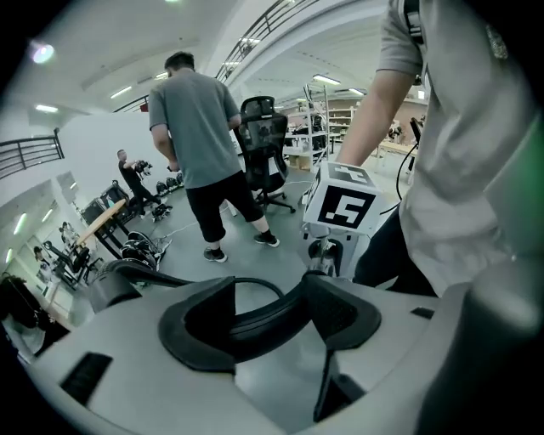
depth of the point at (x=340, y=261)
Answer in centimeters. About 20.0 cm.
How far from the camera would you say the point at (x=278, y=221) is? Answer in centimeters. About 151.2 cm.
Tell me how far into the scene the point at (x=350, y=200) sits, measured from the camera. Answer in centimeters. About 12.2 cm.
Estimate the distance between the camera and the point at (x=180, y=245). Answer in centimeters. About 142.4 cm.
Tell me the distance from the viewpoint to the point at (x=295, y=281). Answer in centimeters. About 92.4 cm.
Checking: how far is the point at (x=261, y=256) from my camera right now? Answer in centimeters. About 116.6 cm.
